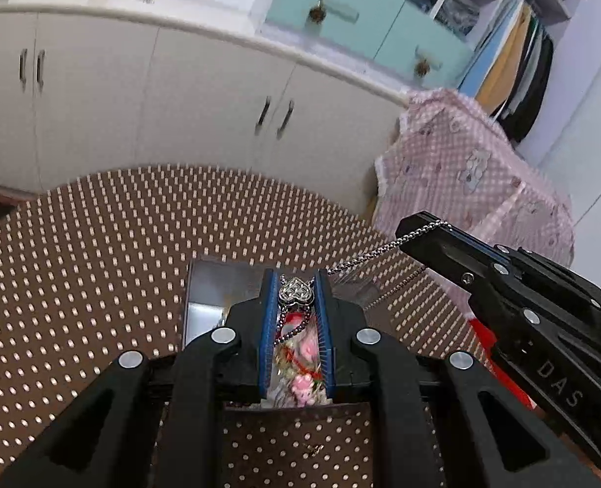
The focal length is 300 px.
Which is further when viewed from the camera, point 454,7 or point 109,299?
point 454,7

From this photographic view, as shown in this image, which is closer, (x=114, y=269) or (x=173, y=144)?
(x=114, y=269)

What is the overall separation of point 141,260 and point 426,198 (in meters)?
0.82

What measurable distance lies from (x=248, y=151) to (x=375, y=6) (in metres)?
0.58

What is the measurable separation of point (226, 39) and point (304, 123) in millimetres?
335

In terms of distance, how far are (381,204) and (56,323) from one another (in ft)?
3.28

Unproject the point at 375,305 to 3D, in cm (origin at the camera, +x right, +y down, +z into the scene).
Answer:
(5.6, 4.7, 22.2)

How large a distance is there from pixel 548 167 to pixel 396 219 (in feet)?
2.72

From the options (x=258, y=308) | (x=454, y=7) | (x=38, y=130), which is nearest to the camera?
(x=258, y=308)

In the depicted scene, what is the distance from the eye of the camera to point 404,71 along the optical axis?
2.766ft

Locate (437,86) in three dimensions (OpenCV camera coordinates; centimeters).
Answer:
(49.0, -53.6, 88.7)

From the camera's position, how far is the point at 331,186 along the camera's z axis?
1.04m

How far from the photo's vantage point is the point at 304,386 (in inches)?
7.91

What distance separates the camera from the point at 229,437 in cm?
17.0

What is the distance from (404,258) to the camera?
37.8 cm

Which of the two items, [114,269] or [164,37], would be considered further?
[164,37]

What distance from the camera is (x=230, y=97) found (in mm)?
722

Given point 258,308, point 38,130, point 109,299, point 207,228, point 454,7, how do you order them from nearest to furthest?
point 258,308 < point 109,299 < point 207,228 < point 38,130 < point 454,7

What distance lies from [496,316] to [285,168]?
0.90m

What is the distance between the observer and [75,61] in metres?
0.51

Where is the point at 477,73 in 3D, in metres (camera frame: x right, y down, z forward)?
(0.634, -0.573, 0.816)

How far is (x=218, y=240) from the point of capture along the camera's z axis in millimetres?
276

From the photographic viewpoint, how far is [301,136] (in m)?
0.86
